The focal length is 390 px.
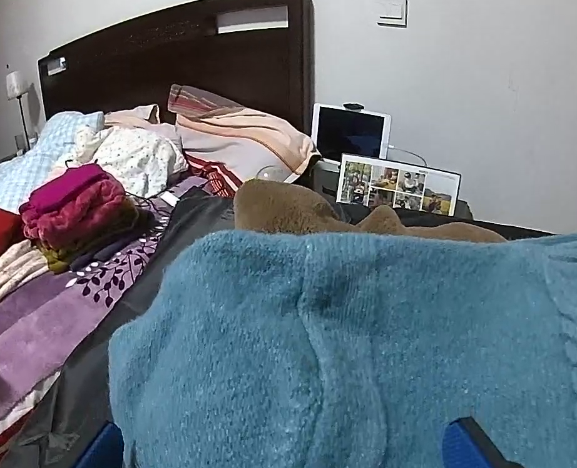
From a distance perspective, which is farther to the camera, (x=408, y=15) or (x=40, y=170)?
(x=40, y=170)

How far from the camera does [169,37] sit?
133.7cm

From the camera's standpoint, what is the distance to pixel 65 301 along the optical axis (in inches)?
28.91

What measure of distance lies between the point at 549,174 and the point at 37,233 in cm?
133.9

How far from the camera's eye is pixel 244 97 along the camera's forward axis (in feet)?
4.178

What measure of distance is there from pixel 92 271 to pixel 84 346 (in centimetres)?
59.1

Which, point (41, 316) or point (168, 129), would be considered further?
point (168, 129)

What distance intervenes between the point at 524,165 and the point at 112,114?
5.138ft

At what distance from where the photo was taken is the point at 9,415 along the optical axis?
503 mm

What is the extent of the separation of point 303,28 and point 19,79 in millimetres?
1932

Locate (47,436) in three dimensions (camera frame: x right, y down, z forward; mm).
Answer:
(-176, 136, 208)

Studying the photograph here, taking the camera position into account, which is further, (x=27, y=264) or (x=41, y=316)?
(x=27, y=264)

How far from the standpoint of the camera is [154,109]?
4.717 ft

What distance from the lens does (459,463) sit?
87mm

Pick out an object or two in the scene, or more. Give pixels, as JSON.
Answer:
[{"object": "blue sweater", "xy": [353, 385]}]

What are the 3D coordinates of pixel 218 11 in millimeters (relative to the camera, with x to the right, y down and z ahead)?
(-235, -810, 1193)

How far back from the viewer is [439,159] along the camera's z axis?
1047mm

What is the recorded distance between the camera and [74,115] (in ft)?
4.460
